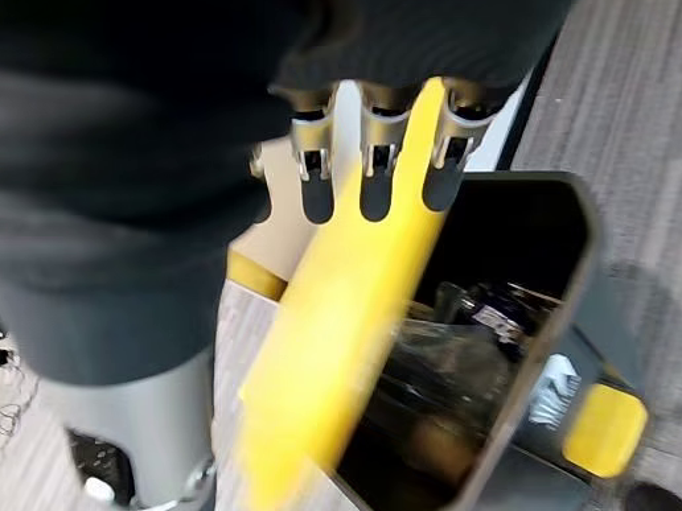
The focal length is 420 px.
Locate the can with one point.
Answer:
(562, 246)

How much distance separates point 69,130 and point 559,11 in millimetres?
75

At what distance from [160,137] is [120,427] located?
0.043 m

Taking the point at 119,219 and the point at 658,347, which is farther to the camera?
the point at 658,347

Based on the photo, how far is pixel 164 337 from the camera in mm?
56

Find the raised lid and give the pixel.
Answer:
[349, 310]

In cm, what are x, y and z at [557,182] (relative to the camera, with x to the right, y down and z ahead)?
(16.3, -5.4, 34.6)

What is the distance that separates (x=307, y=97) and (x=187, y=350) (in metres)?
0.064

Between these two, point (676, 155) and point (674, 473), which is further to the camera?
point (676, 155)

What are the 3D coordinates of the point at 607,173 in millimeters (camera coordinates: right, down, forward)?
(429, -129, 746)

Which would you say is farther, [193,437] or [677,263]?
[677,263]

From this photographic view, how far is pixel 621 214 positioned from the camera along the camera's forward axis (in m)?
0.703

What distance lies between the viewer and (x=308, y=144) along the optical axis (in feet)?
0.534

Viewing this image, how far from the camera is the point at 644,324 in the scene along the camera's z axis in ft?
2.017

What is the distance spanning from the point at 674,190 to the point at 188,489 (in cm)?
80.1

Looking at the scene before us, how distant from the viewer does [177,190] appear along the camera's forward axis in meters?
0.051

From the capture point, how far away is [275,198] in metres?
0.517

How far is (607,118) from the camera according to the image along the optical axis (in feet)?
2.590

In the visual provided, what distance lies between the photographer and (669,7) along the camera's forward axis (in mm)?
812
